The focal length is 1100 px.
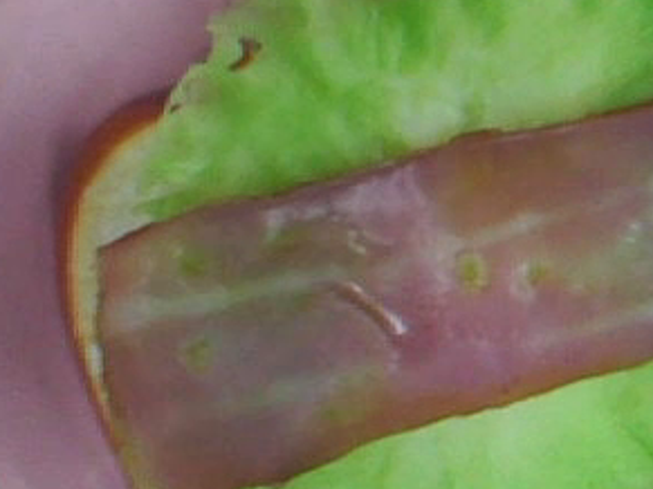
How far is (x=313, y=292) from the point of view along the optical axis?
0.172m

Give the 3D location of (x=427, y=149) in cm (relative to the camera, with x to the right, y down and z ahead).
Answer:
(1.6, -1.5, 17.2)

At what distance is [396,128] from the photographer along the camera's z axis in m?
0.177

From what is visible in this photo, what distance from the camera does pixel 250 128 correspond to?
0.173m

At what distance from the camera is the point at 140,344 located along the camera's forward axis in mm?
173

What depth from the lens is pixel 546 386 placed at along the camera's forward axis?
173mm

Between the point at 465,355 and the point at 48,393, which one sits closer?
the point at 465,355

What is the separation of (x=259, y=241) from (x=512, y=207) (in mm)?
39

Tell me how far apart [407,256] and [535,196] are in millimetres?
22

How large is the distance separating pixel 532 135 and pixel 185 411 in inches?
2.70

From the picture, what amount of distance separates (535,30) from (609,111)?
0.018m

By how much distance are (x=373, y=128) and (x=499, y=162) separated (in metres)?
0.021

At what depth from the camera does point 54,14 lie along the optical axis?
7.34 inches

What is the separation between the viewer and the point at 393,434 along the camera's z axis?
176 millimetres

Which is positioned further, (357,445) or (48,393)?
(48,393)

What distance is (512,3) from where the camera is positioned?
6.99 inches

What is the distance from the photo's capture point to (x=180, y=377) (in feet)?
0.574

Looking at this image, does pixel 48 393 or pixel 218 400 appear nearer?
pixel 218 400

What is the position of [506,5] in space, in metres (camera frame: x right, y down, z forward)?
(0.029, -0.039, 0.178)

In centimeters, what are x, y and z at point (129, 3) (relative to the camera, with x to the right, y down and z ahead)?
(-3.4, -4.2, 19.1)

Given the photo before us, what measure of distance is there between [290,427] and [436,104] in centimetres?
5.6
